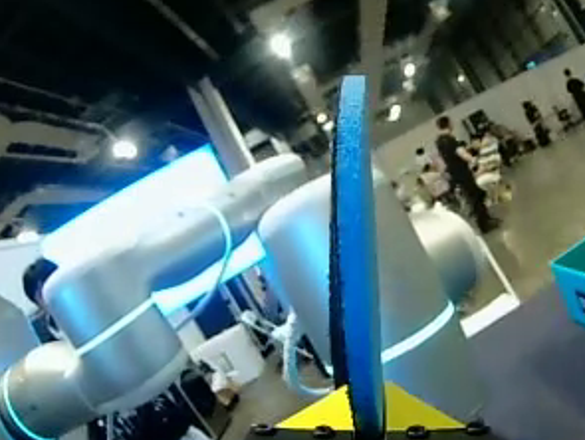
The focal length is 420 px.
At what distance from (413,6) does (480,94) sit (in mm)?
1969

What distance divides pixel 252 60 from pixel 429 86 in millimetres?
3003

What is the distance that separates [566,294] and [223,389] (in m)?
3.903

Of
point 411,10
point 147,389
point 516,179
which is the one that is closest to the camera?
point 147,389

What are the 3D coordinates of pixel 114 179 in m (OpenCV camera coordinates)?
(-3.036, -0.683, 6.583)

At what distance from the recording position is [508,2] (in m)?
5.920

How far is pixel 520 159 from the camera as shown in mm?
6165

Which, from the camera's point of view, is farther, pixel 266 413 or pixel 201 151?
pixel 266 413

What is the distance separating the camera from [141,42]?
17.255 ft

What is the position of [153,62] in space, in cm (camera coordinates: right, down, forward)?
(-214.5, -231.2, 569.8)

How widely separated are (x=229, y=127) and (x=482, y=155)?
3.998 meters

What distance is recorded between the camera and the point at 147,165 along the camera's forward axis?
6733 mm

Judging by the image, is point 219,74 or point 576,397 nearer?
point 576,397

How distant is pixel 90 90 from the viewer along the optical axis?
547.3 cm

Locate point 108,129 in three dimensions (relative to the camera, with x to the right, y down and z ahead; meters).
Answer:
(-2.979, -1.412, 6.099)

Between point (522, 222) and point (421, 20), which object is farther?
point (421, 20)

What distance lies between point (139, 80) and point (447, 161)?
485.2cm

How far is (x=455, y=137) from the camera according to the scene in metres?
6.232

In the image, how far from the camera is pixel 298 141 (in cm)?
697.6

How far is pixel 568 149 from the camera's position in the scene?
5.313 meters

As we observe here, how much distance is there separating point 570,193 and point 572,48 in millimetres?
3374

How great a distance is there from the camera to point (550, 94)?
19.578 feet

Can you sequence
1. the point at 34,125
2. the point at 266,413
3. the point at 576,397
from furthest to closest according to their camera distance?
the point at 34,125 > the point at 266,413 > the point at 576,397
